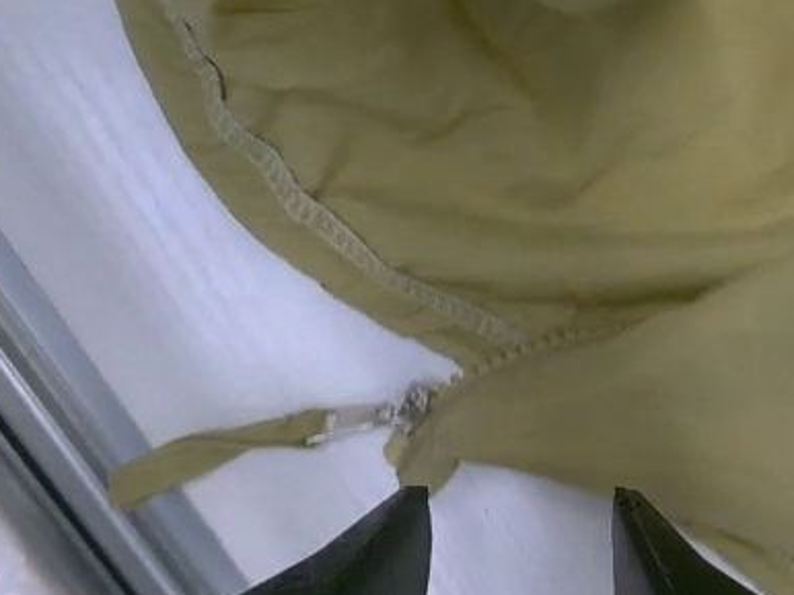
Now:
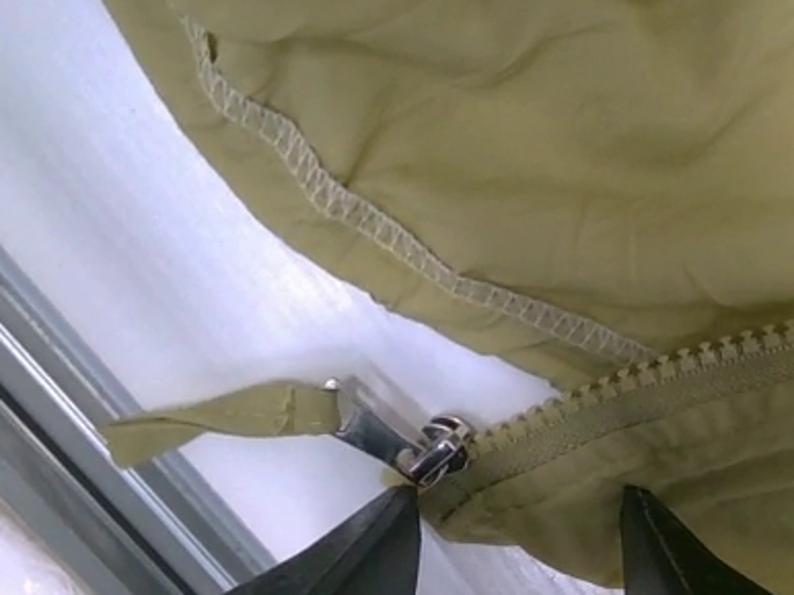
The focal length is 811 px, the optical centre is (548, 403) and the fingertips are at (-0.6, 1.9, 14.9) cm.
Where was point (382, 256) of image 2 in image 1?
[335, 254]
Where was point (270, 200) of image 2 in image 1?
[250, 206]
